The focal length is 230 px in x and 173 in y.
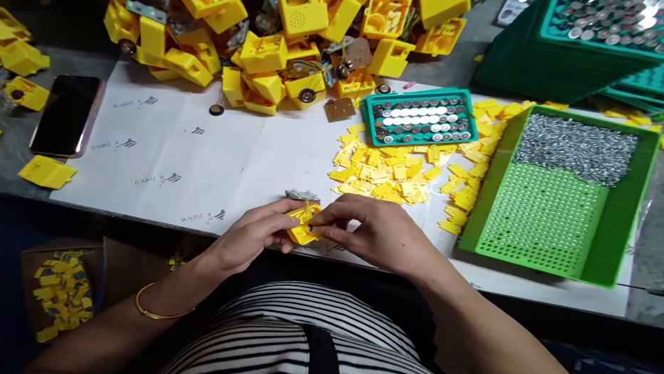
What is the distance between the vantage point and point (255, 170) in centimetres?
30.6

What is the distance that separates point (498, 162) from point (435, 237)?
0.464 feet

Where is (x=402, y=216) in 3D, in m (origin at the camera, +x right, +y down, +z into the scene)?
(0.057, 0.034, 0.203)

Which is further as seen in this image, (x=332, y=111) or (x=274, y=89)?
(x=332, y=111)

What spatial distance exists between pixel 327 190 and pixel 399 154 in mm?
108

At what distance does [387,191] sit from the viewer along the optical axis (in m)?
0.312

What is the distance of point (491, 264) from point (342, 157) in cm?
25.1

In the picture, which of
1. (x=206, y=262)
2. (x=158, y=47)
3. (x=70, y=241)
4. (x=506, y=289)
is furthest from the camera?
(x=70, y=241)

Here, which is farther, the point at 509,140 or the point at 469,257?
the point at 509,140

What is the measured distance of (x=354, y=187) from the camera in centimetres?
31.0

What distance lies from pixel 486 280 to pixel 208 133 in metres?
0.439

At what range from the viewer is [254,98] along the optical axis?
31.7 cm

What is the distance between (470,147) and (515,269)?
20.6cm

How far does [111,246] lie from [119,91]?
479 mm

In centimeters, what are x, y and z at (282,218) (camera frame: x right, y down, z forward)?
(-4.6, 3.9, 20.7)

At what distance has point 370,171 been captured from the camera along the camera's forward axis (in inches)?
12.33

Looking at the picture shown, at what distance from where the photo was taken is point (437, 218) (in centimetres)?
31.5

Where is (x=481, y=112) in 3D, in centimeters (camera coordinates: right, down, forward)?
(18.9, -12.5, 35.1)

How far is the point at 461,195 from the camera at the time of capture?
31.6cm

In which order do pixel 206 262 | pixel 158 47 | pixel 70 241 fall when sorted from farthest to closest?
1. pixel 70 241
2. pixel 158 47
3. pixel 206 262

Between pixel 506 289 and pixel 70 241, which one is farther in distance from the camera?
pixel 70 241

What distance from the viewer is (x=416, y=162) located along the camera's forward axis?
0.328 metres

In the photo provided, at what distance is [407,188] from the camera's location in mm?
313
